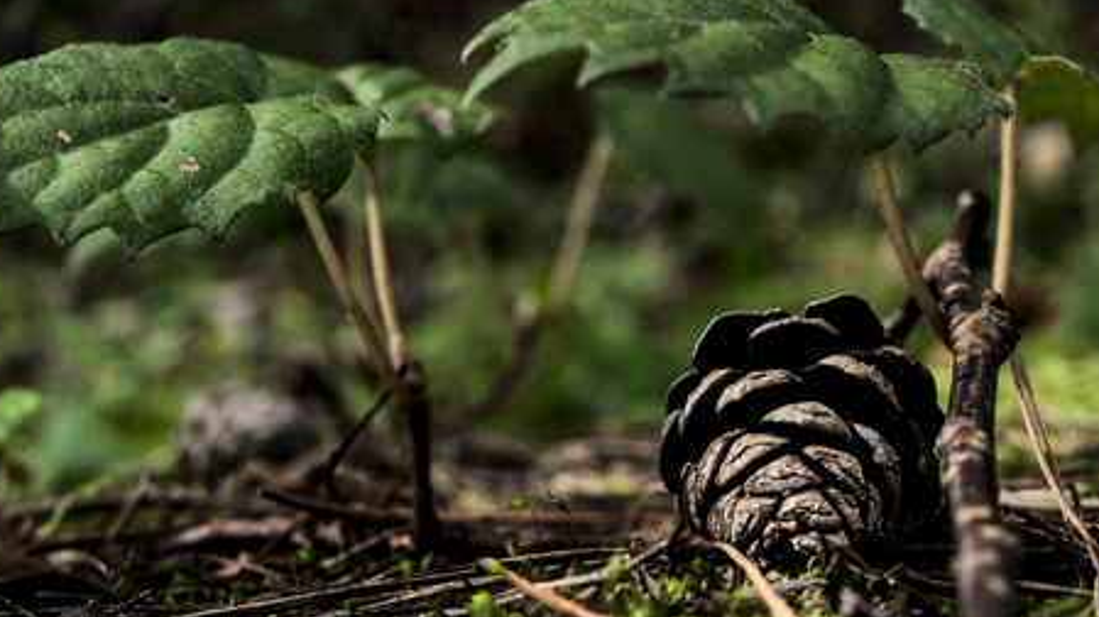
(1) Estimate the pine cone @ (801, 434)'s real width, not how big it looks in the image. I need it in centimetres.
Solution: 4.2 cm
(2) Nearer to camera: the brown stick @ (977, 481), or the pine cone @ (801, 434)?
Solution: The brown stick
